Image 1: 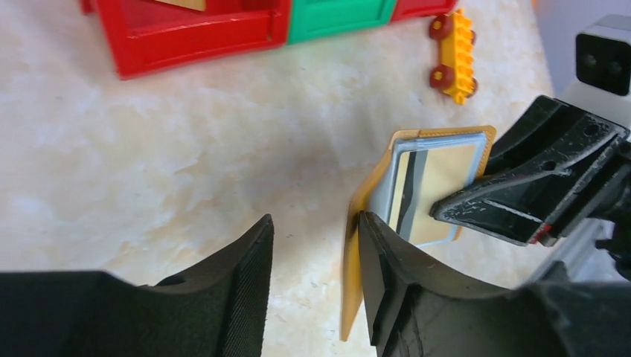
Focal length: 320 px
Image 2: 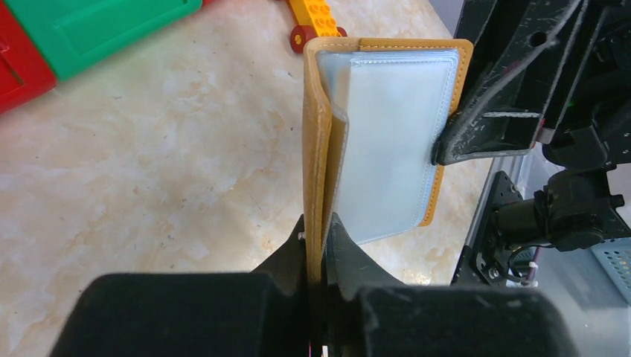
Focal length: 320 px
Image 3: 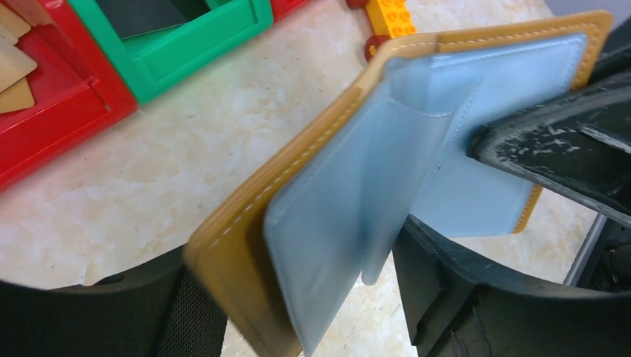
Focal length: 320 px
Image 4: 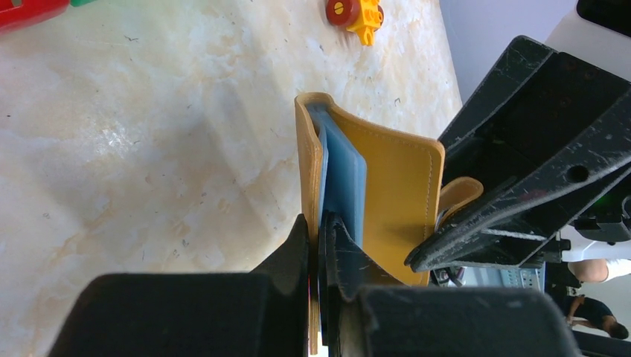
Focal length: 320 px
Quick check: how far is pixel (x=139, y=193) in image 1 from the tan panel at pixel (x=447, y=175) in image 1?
208 millimetres
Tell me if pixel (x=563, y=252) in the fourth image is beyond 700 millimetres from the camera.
no
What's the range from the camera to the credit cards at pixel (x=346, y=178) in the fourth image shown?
120 millimetres
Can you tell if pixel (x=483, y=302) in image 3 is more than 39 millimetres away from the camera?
yes
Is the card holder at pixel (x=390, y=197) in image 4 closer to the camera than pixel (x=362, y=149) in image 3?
no
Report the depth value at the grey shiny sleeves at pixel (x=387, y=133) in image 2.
141 millimetres
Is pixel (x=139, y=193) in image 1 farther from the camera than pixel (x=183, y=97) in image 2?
no
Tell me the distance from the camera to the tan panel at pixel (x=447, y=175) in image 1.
219 millimetres
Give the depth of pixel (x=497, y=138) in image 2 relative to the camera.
192 millimetres
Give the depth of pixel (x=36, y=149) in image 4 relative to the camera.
125 millimetres
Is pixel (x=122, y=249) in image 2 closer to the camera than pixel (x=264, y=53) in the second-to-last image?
yes
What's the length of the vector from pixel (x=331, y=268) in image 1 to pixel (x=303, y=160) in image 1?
101 millimetres
